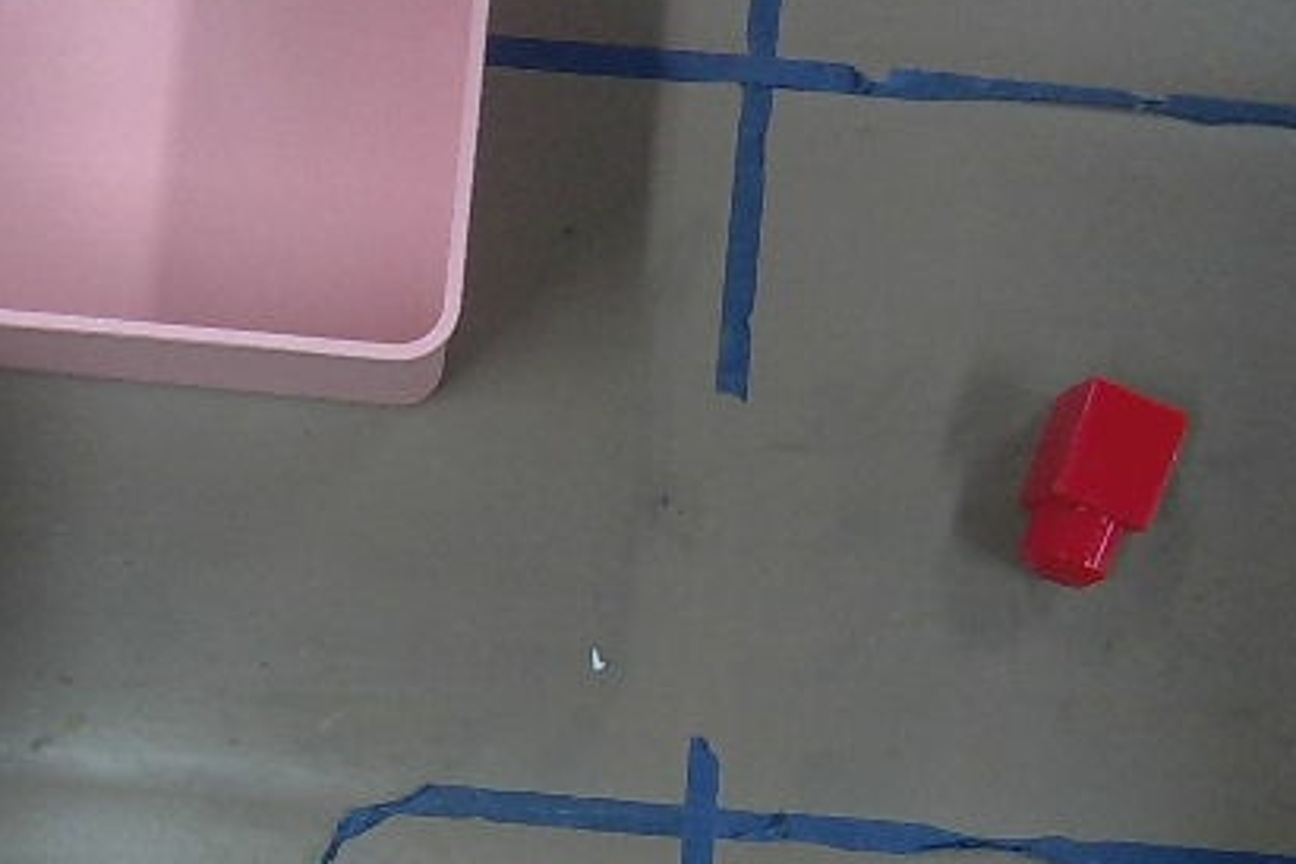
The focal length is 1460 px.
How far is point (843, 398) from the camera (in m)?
0.463
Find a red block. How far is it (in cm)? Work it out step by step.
Location: (1102, 474)
Edge pixels: (1056, 582), (1133, 392)
Size in pixels = √((1133 - 1056)² + (582 - 392)²) = 205 px
Actual size ≈ 6.0 cm
Distance from the camera = focal length × actual size / size in pixels = 1460 × 6.0 / 205 = 42.7 cm
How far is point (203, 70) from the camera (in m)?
0.462
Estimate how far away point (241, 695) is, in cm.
45.8
